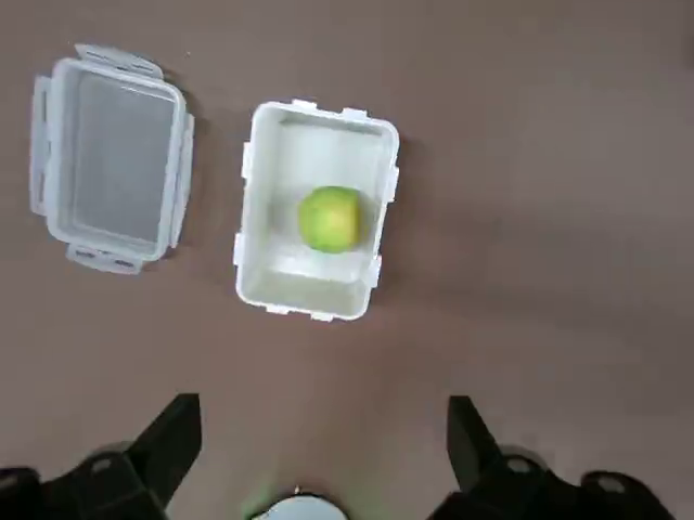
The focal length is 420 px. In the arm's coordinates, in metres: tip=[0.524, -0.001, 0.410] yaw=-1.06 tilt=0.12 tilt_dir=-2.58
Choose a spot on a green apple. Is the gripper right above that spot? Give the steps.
Green apple: pixel (331, 220)
Going straight down, the gripper lands at: (344, 236)
Gap right in the image ≈ -0.014 m
Gap up in the image ≈ 0.019 m
Image right, in the arm's axes = (cos(yaw), sin(yaw)) = (cos(-1.06), sin(-1.06)) = (0.489, -0.872)
Image up, in the arm's axes = (-sin(yaw), cos(yaw)) = (0.872, 0.489)
Move = gap right × image right + gap up × image up = -0.014 × (0.489, -0.872) + 0.019 × (0.872, 0.489) = (0.010, 0.021) m
Target = tip + move = (0.524, -0.001) + (0.010, 0.021) = (0.534, 0.020) m
Distance to move = √(0.010² + 0.021²) = 0.023 m
Lined up (within 0.02 m)? 0.023 ≥ 0.02, so no
